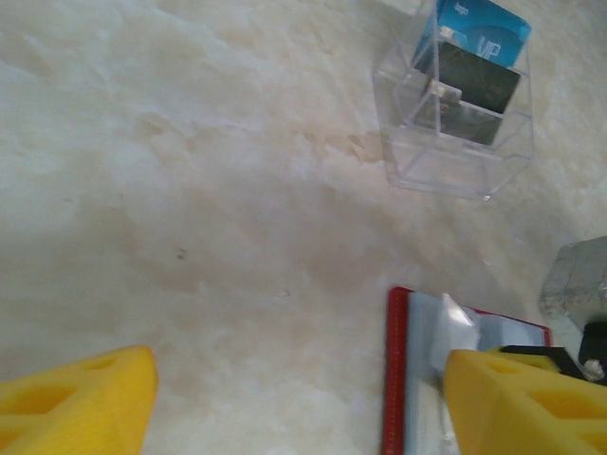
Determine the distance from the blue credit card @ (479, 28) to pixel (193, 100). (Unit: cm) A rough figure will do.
20
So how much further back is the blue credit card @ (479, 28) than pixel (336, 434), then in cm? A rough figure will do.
7
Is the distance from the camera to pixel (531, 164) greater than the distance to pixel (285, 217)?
yes
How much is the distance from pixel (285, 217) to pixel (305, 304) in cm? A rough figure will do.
5
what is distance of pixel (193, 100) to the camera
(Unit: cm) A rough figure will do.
21
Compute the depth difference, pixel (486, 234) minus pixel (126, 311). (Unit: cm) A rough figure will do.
13
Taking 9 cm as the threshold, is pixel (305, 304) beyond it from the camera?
yes
